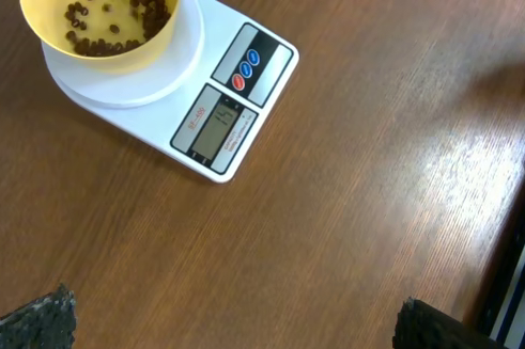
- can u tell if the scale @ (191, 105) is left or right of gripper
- Easy: left.
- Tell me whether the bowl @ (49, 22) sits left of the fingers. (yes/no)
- Yes
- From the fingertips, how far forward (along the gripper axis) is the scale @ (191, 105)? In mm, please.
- It's 243 mm.
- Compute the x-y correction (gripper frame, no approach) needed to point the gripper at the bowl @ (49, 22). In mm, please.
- It's 151 mm to the left and 73 mm up in the gripper's frame.
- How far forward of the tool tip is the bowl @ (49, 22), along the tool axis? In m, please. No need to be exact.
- 0.23 m or so.
